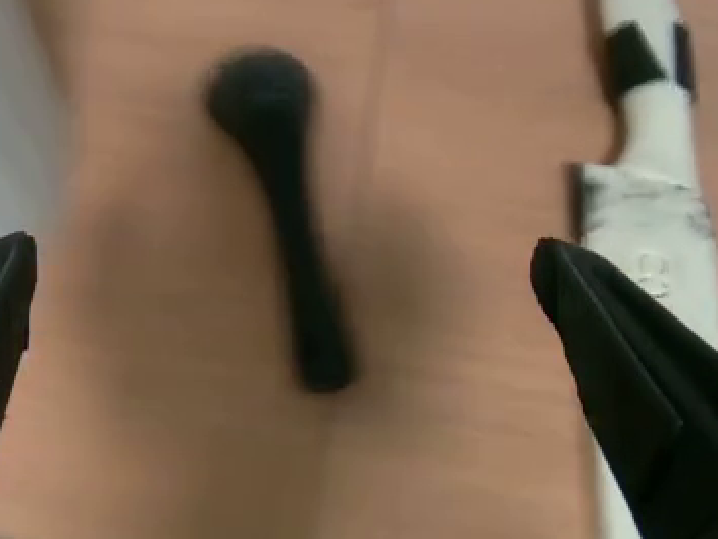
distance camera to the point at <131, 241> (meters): 0.244
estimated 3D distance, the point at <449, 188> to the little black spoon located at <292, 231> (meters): 0.070
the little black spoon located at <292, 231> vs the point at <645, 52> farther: point at <645, 52>
